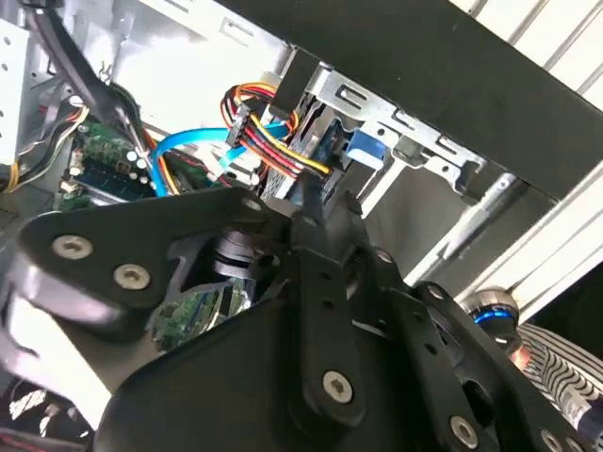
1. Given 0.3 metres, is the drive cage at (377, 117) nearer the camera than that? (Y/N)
Y.
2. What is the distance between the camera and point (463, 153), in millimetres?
Approximately 154 millimetres.
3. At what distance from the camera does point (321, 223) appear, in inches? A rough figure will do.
Approximately 5 inches.
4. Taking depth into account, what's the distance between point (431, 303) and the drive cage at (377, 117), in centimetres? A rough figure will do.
Approximately 7 centimetres.
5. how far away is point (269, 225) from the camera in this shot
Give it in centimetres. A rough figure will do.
Approximately 11 centimetres.
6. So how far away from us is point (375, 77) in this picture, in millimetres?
Approximately 132 millimetres.
